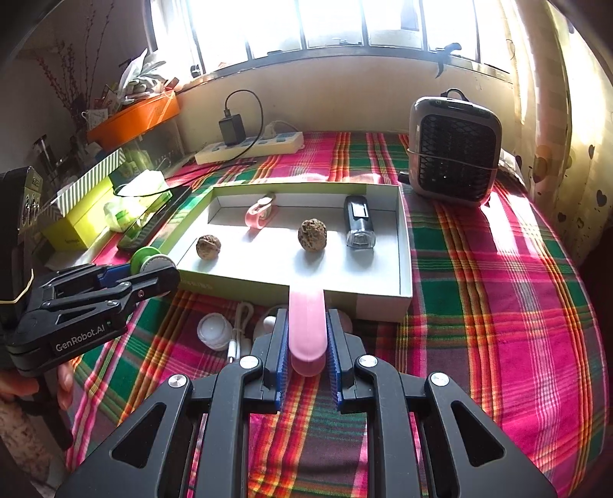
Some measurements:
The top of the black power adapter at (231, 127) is 9.0 cm above the table.
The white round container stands 1.7 cm high.
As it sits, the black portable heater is 13.0 cm tall.
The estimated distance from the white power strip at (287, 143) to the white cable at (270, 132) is 7.0 cm.
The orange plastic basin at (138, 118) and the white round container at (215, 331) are 52.5 cm apart.
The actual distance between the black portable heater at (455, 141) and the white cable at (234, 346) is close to 29.4 cm.
